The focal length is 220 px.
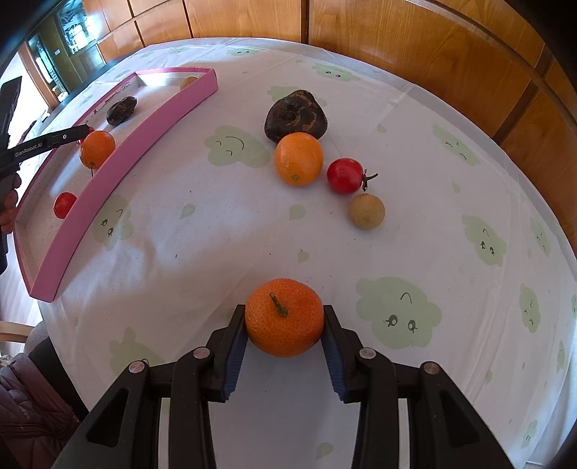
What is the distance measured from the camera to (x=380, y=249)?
0.137 m

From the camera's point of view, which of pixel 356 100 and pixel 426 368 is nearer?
pixel 426 368

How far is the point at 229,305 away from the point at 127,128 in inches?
9.48

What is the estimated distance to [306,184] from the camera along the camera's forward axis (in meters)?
0.148

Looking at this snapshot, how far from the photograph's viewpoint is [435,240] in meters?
0.139

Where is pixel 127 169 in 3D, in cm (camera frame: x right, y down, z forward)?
(-14.5, -7.6, 15.7)

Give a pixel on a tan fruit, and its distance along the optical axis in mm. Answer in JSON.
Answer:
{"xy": [367, 210], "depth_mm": 127}

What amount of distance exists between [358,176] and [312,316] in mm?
96

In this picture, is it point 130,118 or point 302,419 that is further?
point 130,118

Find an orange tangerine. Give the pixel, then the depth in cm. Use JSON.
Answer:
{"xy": [285, 316], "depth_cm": 9.1}

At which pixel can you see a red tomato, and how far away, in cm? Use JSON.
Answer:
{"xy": [344, 175], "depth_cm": 13.6}

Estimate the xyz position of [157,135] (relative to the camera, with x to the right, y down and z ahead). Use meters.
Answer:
(-0.124, -0.113, 0.169)

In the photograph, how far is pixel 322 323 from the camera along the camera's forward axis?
97 millimetres

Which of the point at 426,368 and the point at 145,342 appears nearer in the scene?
the point at 426,368

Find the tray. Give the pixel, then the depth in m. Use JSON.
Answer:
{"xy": [108, 181], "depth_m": 0.142}

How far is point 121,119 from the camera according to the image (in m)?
0.178

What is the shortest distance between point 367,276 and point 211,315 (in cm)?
9.7

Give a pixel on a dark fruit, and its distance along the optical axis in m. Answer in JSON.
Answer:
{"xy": [296, 115], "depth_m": 0.146}

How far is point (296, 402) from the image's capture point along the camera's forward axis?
0.346 ft

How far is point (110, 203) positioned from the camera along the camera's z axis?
5.93 inches

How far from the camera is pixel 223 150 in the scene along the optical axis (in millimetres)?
166

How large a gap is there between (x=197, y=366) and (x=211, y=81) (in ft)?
0.863
